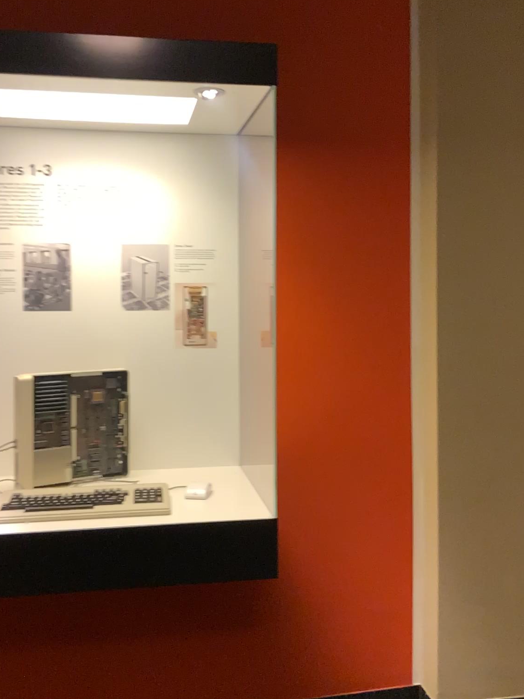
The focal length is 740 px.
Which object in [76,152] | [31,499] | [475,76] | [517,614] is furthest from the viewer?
[517,614]

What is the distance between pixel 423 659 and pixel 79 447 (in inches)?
59.4

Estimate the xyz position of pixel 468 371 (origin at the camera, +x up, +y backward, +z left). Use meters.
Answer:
(-0.07, -2.47, -0.68)

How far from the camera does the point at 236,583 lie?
239 centimetres

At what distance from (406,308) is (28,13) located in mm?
1555

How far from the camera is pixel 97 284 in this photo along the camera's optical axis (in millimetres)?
1766

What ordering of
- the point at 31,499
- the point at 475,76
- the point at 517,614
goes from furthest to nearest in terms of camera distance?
the point at 517,614, the point at 475,76, the point at 31,499

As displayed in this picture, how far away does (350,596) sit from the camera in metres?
2.58

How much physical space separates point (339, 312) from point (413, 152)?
60 cm

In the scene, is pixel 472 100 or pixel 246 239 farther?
pixel 472 100

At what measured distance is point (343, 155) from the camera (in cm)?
248

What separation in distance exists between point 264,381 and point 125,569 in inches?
30.7

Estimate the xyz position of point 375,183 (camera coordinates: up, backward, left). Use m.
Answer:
(0.56, -2.50, -0.39)

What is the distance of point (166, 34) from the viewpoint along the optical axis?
2.29 metres

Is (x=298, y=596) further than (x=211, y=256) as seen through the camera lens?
Yes

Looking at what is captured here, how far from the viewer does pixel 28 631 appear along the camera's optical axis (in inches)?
93.0

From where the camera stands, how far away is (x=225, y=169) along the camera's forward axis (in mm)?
1816

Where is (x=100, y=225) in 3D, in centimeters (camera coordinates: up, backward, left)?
(30, -176, 39)

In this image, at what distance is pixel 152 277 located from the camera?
5.87 ft

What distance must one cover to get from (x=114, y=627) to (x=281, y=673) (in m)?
0.58

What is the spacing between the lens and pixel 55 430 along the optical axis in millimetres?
1888

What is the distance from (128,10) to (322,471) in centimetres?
163

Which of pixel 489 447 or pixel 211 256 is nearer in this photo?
pixel 211 256
